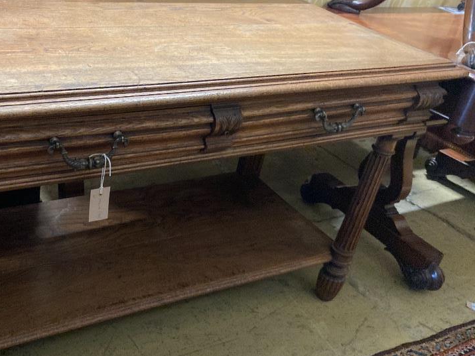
What's the end-to-end length of the turned leg foot located at <355, 221>, in m?
Answer:
Approximately 0.51 meters.
Report the depth value at the lower tier shelf. (in m)
Answer:
The lower tier shelf sits about 2.15 meters away.
